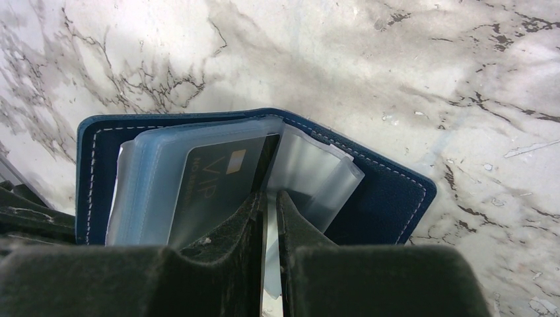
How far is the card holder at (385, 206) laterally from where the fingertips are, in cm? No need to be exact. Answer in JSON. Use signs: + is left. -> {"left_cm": -5}
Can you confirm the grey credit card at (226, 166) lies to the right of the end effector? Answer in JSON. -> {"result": false}
